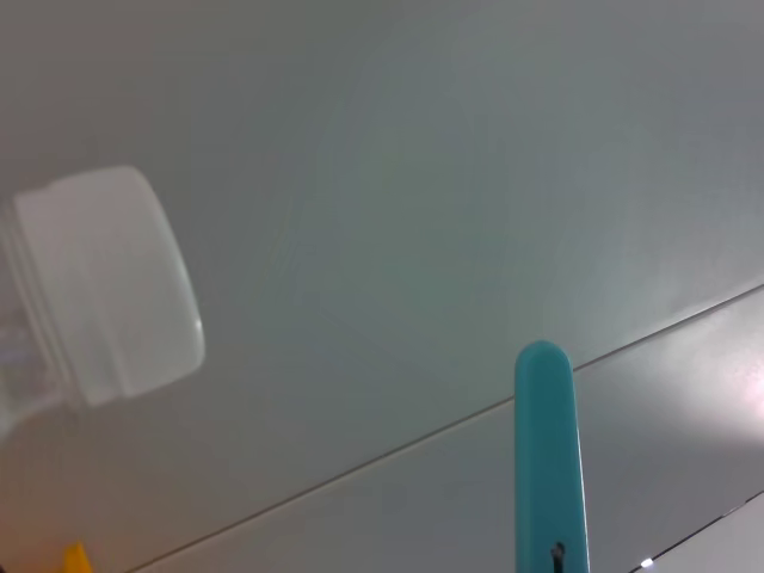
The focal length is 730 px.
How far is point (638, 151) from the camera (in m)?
0.579
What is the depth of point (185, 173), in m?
0.403
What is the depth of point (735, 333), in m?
0.789
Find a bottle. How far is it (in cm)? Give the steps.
Pixel: (102, 322)
Endpoints: (37, 190), (108, 401)
Size in the image = sqrt((108 - 37)**2 + (401 - 190)**2) = 223 px
Real size ~ 3.2 cm
Depth = focal length * real size / size in the image = 730 * 3.2 / 223 = 10.5 cm
